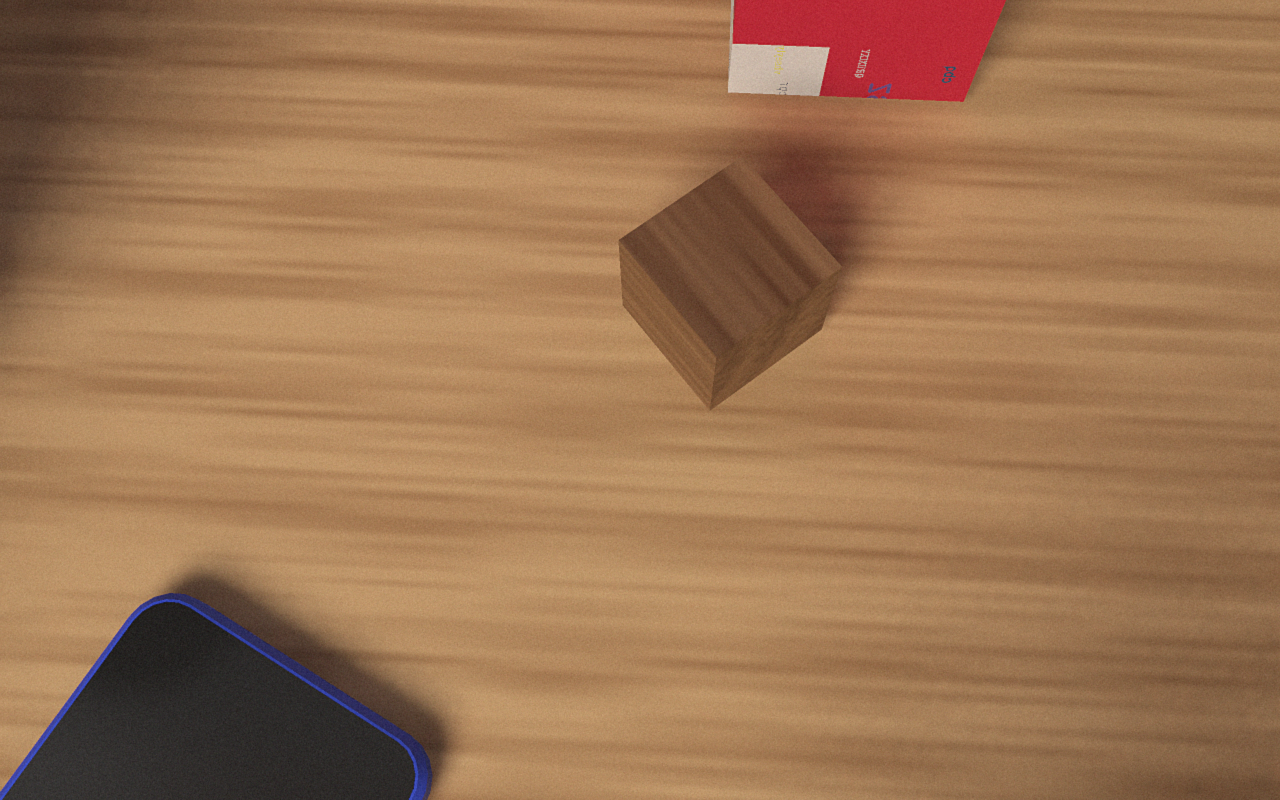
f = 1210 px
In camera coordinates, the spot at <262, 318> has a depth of 26.8 centimetres.
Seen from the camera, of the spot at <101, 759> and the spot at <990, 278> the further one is the spot at <990, 278>.
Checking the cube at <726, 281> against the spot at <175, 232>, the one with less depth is the cube at <726, 281>.
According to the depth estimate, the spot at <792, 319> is 24.3 centimetres from the camera.
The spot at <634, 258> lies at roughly 23.7 centimetres from the camera.
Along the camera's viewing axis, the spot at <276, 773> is 22.7 centimetres out.
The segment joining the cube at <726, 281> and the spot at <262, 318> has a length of 10.6 centimetres.
